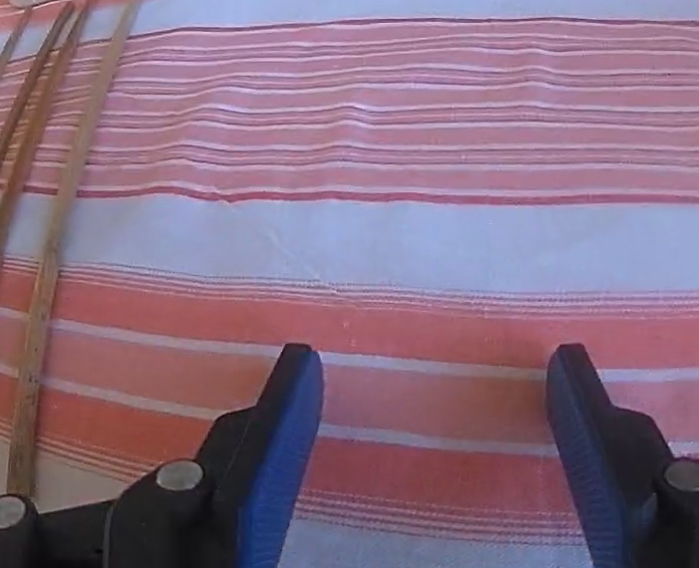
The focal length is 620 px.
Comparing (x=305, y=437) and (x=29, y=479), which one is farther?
(x=29, y=479)

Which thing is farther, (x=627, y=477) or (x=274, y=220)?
(x=274, y=220)

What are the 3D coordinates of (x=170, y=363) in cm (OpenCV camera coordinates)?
(-4.4, 2.0, 14.6)

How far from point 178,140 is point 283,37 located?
0.058 m

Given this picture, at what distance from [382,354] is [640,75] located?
0.116 meters

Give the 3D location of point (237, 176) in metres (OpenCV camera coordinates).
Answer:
(-0.033, -0.031, 0.176)

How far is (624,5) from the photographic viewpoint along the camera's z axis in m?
0.182

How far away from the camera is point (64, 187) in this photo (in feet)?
0.618

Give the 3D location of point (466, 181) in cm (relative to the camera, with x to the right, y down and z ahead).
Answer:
(3.0, -2.7, 15.7)

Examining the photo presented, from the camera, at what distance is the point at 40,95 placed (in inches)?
8.60

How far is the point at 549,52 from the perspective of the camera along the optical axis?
17.7cm

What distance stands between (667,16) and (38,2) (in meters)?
0.309

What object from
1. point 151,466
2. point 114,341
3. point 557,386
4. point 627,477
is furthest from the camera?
point 114,341

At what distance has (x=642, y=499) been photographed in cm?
7.1

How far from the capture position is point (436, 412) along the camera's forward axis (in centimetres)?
12.6

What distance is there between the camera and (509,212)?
0.149 metres

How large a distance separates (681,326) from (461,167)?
7.1 cm

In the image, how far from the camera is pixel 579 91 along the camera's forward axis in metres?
0.165

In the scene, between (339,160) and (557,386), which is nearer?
(557,386)

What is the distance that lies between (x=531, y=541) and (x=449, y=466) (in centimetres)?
2.3

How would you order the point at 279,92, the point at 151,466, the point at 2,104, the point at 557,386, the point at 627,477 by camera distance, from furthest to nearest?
the point at 2,104
the point at 279,92
the point at 151,466
the point at 557,386
the point at 627,477

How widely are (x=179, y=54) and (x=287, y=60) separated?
1.82 inches

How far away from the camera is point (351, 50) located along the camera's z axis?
0.199 meters
